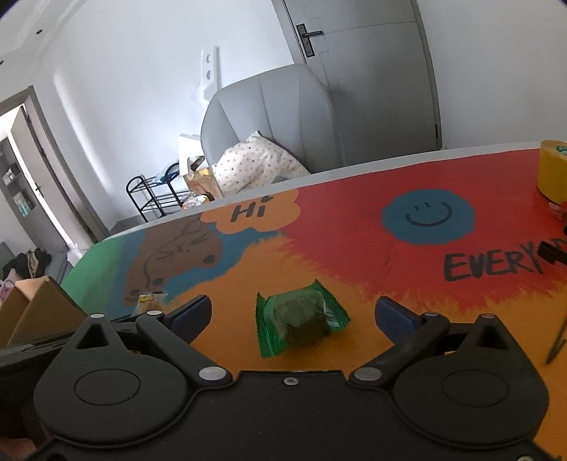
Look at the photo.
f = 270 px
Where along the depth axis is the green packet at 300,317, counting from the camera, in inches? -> roughly 6.2 inches
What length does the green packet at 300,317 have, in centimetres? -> roughly 5.6 centimetres
